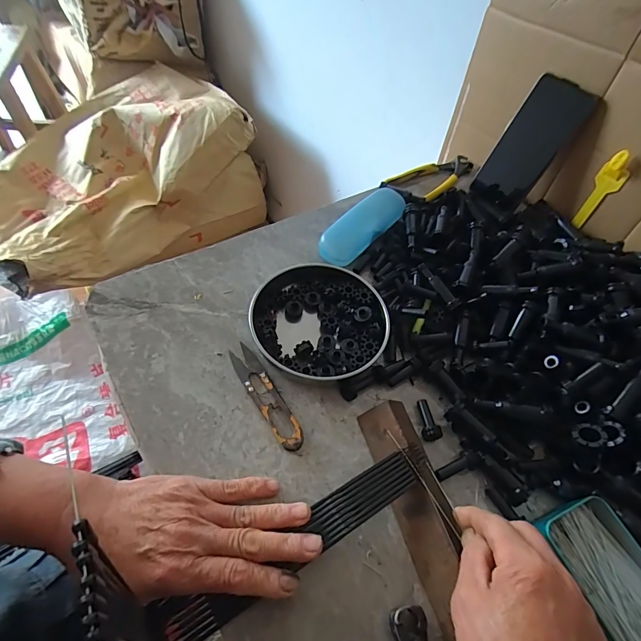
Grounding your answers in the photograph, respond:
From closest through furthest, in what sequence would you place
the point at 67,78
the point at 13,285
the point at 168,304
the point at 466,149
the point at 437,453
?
1. the point at 437,453
2. the point at 168,304
3. the point at 466,149
4. the point at 13,285
5. the point at 67,78

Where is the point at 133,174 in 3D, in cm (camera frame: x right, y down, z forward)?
(-54.9, -43.0, 113.2)

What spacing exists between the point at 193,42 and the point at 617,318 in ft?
4.86

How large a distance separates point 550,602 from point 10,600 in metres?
0.52

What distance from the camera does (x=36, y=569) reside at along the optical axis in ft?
1.45

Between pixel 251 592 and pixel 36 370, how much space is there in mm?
1236

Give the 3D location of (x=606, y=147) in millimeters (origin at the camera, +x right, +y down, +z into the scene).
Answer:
(367, -222, 494)

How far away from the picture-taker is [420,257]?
0.48m

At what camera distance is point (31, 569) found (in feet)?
1.44

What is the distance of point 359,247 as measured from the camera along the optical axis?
0.47 m

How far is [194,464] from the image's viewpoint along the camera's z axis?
1.078 ft

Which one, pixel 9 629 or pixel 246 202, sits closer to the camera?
pixel 9 629

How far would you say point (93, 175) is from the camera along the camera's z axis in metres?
1.12

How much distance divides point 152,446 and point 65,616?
10.29 inches

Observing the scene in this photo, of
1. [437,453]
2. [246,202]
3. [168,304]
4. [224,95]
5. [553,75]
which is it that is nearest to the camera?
[437,453]

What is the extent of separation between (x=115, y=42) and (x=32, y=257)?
79.9 cm

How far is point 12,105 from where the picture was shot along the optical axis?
1306 mm

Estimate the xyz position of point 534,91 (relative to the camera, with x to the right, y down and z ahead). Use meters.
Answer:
(0.289, -0.308, 0.520)

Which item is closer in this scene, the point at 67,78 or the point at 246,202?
the point at 246,202

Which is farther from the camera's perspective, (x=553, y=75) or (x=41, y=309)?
(x=41, y=309)

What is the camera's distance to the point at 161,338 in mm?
392

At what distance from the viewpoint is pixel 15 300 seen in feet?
4.03

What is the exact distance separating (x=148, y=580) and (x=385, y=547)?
173 millimetres
